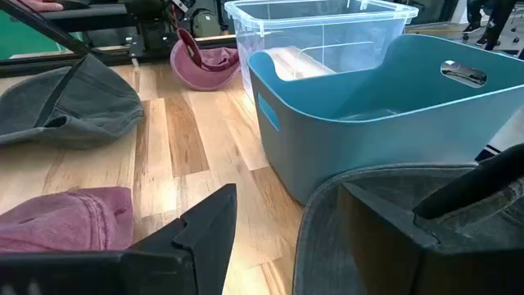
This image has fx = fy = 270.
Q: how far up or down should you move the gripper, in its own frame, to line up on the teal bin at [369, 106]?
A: Down by 3.0 cm.
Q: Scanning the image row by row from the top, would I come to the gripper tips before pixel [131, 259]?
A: Yes.
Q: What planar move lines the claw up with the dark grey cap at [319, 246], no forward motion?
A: Right by 3.4 cm and down by 9.8 cm.
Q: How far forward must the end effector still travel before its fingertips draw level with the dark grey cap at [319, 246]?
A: 8.2 cm.
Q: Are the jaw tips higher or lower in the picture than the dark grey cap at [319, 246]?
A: Higher.
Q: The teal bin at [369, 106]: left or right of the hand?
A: Right.
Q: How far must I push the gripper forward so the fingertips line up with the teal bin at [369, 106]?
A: 31.9 cm.
